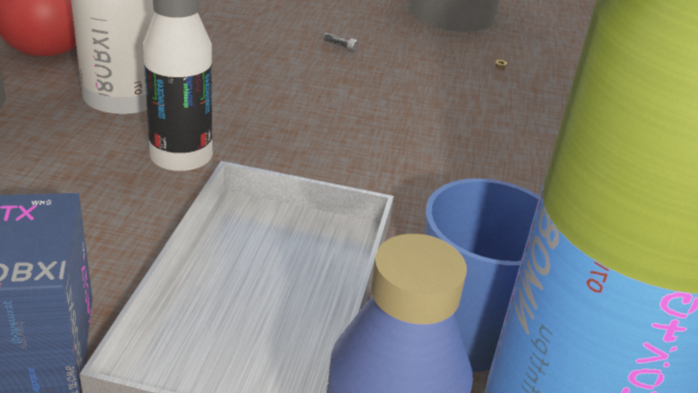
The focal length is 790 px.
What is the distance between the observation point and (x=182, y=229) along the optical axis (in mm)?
479

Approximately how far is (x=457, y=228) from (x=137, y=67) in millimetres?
299

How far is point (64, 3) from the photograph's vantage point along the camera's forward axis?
65.0 cm

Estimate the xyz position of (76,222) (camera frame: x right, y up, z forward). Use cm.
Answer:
(-13.8, -1.3, 39.9)

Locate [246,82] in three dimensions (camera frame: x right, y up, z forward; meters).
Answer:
(-0.090, 0.100, 0.685)

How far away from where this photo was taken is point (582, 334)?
297 millimetres

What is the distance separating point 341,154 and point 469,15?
0.928 feet

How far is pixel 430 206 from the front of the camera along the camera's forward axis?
1.353ft

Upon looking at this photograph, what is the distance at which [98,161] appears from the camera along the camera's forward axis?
1.863ft

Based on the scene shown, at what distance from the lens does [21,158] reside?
22.17 inches

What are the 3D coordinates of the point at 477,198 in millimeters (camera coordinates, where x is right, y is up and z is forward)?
(72, -1, 440)

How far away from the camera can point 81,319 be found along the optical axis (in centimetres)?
40.8

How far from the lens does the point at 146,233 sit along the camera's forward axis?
0.51m

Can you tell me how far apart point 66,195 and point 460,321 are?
0.705ft

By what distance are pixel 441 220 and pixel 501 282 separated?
60 mm

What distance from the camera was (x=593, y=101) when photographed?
0.26m
